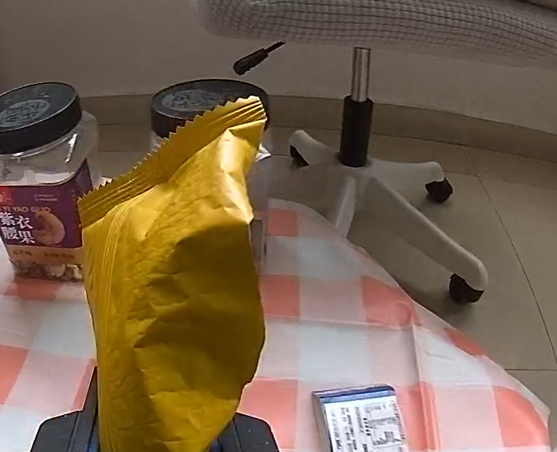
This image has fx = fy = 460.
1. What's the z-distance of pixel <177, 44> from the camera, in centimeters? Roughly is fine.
113
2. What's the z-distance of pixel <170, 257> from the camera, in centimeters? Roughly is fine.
7
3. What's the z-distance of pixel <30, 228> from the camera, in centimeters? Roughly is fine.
35
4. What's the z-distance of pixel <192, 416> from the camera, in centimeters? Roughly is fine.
8
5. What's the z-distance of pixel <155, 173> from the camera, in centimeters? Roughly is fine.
12
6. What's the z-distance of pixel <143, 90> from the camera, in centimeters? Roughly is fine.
121
